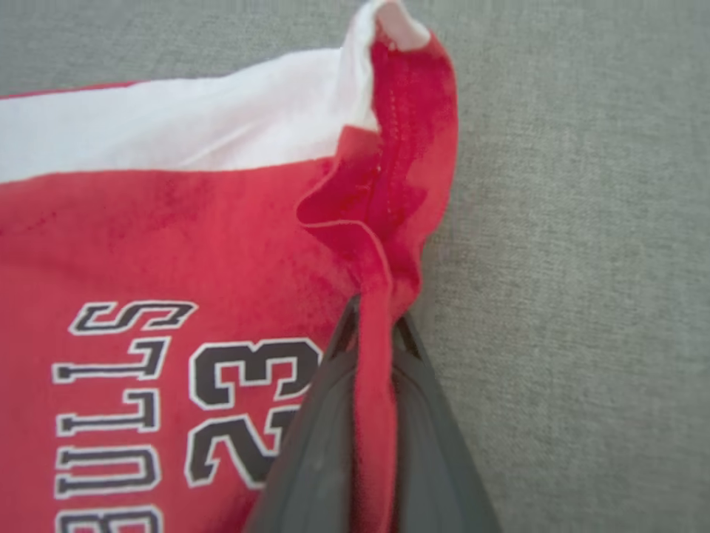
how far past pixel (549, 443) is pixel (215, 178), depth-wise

The range offset of pixel (215, 178) beyond pixel (549, 443) is 3.6 cm.

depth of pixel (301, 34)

The z-distance from the camera to pixel (301, 34) is 14.2 cm.

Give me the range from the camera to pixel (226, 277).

The image puts pixel (226, 277) at a depth of 10.4 cm.

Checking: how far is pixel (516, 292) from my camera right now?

The range from the camera to pixel (516, 292) is 9.5 cm.

